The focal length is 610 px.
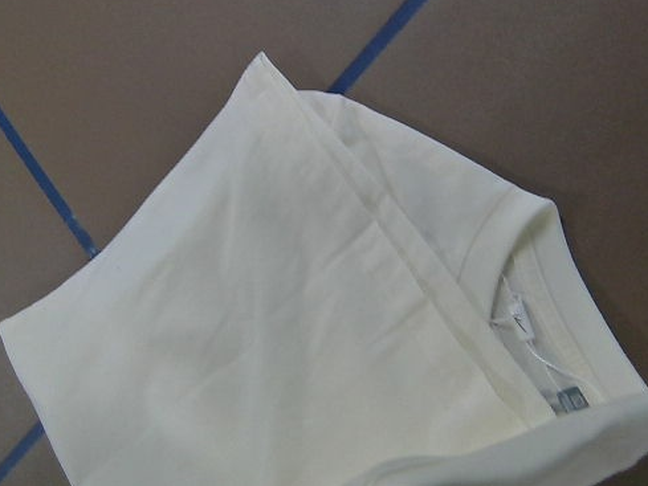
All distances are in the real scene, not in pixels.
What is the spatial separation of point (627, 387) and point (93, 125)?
14.83 inches

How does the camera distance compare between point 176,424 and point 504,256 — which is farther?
point 176,424

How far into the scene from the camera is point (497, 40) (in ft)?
1.065

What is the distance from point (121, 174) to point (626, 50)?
32.2 centimetres

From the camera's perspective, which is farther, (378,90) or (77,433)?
(77,433)

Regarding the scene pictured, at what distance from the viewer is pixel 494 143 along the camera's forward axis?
1.062ft

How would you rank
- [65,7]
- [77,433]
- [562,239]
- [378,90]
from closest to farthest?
[562,239] → [378,90] → [77,433] → [65,7]

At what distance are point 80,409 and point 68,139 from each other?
0.636 ft

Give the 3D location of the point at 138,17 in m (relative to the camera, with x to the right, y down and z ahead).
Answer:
(-0.132, -0.160, 0.428)

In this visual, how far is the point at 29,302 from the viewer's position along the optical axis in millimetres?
458

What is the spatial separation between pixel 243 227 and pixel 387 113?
0.112 m

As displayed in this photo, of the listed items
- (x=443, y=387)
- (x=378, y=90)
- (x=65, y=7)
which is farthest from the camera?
(x=65, y=7)

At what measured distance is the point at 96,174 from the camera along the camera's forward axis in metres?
0.438

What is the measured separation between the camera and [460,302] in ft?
1.071

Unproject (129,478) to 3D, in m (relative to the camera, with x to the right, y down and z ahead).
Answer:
(-0.128, 0.155, 0.411)

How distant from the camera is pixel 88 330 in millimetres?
430

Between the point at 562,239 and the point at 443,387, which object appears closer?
the point at 562,239

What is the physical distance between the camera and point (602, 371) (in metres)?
0.298

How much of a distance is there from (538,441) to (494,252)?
0.410ft

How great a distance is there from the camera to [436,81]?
13.29 inches

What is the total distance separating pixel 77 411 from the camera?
43.1 cm

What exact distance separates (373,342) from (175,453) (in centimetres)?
15.4

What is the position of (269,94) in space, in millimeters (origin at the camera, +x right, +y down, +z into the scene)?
(-33, -91, 373)
